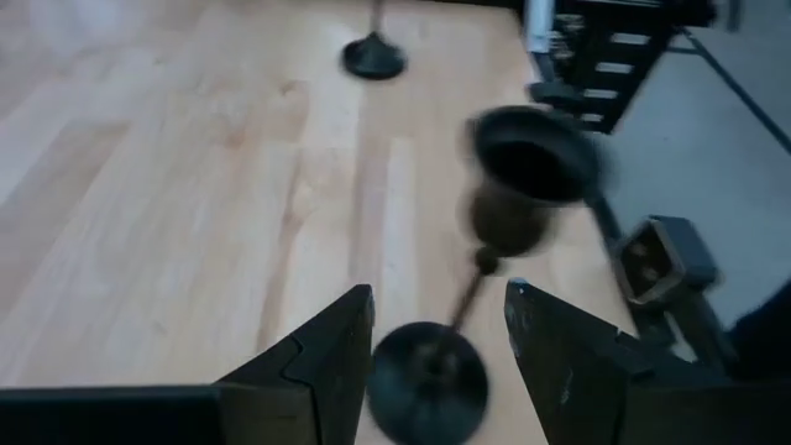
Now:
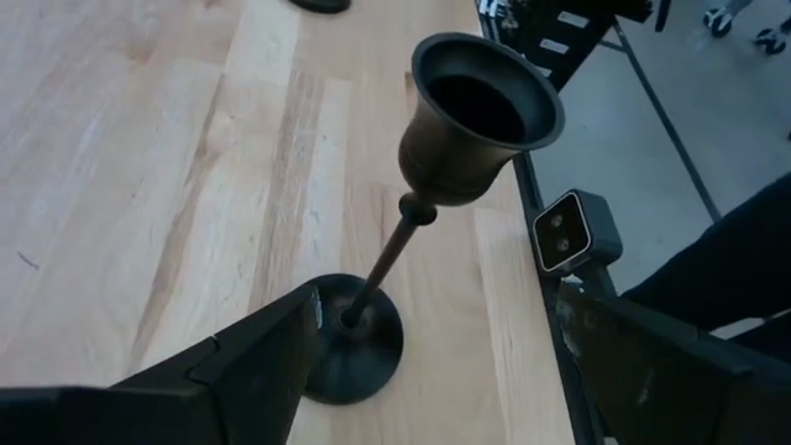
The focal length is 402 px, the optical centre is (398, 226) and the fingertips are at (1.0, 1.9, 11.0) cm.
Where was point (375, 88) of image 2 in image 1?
[436, 140]
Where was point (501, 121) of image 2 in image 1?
[550, 176]
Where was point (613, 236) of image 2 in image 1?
[703, 260]
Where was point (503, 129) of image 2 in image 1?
[551, 180]
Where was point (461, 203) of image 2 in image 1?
[518, 254]
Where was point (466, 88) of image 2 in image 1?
[517, 150]
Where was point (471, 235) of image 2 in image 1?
[550, 274]
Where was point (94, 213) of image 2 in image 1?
[207, 282]
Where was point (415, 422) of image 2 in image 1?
out of view
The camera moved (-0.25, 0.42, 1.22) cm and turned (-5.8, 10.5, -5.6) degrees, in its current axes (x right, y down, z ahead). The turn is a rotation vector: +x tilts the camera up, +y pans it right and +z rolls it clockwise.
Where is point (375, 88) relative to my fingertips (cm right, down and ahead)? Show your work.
Match in image 1: (436, 140)
Lens distortion: small
Corrected for the turn = (436, 140) rotated by (5.8, -10.5, 5.6) degrees = (373, 97)
Parallax in y = 97 - 88 = 9 px, too small to triangulate
Estimated depth ≈ 33.2 cm
Right of the camera = (x - centre x) · depth / focal length = (375 - 398) · 33.2 / 402 = -1.9 cm
Down from the camera = (y - centre y) · depth / focal length = (88 - 226) · 33.2 / 402 = -11.4 cm
From the fingertips = (right, down, depth) - fingertips = (-1.9, -11.4, 33.2) - (1.0, 1.9, 11.0) = (-2.9, -13.3, 22.2) cm
If I closed now, would that point be between the fingertips? no
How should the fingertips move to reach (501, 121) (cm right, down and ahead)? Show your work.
Match in image 1: (550, 176)
Lens distortion: small
Corrected for the turn = (550, 176) rotated by (5.8, -10.5, 5.6) degrees = (478, 149)
Parallax in y = 149 - 121 = 28 px
Pixels from centre = 149 - 226 = -77 px
Depth = (focal length · move down - pixels from centre · move ahead) / parallax = (402 · 0.42 - (-77) · 1.22) / 28 = (168.84 - (-93.94)) / 28 = 262.78 / 28 = 9.4 cm
Right of the camera = (x - centre x) · depth / focal length = (501 - 398) · 9.4 / 402 = 2.4 cm
Down from the camera = (y - centre y) · depth / focal length = (121 - 226) · 9.4 / 402 = -2.5 cm
From the fingertips = (right, down, depth) - fingertips = (2.4, -2.5, 9.4) - (1.0, 1.9, 11.0) = (1.4, -4.4, -1.6) cm
If I closed now, would that point be between the fingertips? no
